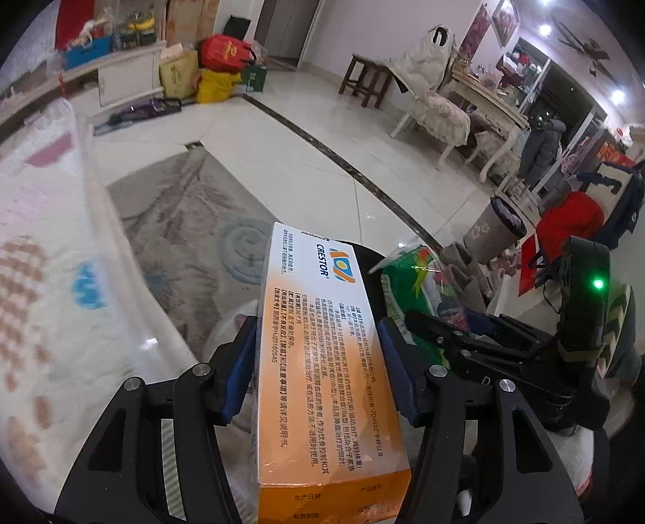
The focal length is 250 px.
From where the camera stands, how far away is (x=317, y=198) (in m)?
0.978

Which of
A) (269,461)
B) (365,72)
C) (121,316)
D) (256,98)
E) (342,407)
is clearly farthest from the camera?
(365,72)

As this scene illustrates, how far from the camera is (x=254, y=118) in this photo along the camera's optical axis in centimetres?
126.1

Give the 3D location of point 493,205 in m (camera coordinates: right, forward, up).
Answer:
(0.797, 0.912, 0.266)

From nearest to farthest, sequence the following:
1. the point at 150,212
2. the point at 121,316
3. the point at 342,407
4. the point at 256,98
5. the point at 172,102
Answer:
the point at 342,407, the point at 121,316, the point at 150,212, the point at 172,102, the point at 256,98

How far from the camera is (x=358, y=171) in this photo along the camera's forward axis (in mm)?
1194

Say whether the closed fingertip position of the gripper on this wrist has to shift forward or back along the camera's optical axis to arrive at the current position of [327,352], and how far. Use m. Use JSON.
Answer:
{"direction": "back", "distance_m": 0.036}

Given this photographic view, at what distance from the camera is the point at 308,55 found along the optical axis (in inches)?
89.04

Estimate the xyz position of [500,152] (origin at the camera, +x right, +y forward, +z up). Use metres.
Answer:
(1.536, 1.530, 0.943)

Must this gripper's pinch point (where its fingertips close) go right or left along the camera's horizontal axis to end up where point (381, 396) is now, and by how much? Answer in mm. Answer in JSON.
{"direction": "right", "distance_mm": 25}

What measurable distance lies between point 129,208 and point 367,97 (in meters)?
2.128

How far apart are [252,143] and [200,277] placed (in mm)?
772

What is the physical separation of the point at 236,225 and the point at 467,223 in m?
1.256

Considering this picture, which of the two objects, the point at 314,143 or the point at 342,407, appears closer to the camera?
the point at 342,407

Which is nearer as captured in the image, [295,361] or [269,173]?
[295,361]

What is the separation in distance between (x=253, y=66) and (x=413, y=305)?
75.65 inches

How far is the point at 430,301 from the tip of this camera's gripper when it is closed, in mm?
99

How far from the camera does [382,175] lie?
124.9 centimetres

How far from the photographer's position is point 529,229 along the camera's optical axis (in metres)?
1.851

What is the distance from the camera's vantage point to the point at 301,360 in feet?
0.289

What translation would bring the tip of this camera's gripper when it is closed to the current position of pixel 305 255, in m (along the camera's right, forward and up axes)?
(-0.007, 0.002, 0.039)

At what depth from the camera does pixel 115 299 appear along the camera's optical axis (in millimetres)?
111

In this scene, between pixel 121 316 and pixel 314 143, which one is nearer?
pixel 121 316

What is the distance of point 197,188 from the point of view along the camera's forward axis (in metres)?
0.821

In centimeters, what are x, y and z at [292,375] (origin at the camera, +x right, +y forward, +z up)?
(-0.9, 8.2, -4.0)

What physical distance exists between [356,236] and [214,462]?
905mm

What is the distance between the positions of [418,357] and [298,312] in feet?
0.171
